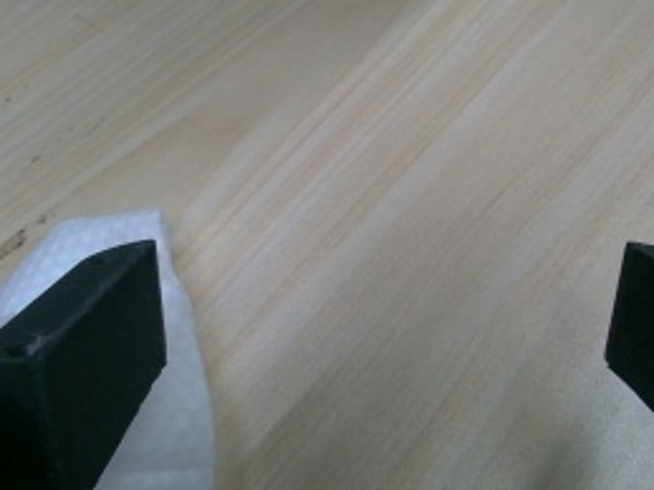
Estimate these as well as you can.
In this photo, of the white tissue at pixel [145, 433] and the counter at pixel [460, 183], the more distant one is the counter.
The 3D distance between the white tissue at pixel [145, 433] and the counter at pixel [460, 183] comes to 9.9 cm.
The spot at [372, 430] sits 12.2 cm from the camera.
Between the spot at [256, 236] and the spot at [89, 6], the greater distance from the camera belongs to the spot at [89, 6].
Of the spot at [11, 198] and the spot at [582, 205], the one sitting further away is the spot at [11, 198].
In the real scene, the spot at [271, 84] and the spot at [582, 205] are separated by 10.1 cm, point to point.
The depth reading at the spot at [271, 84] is 17.7 cm.
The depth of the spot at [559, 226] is 14.0 cm.
